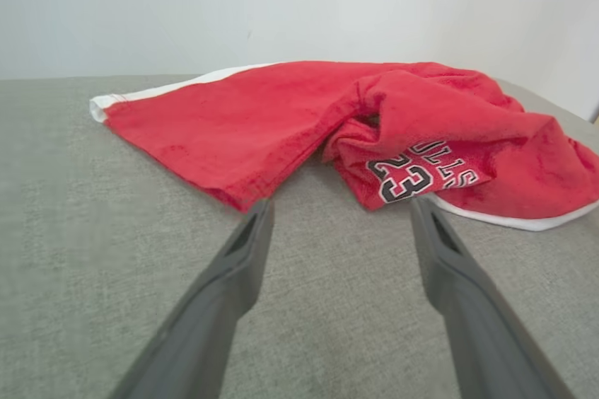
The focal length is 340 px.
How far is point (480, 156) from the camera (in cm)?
21.0
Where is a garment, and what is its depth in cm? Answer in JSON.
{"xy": [418, 123], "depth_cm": 18.7}
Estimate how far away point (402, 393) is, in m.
0.14
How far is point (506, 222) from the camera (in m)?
0.23
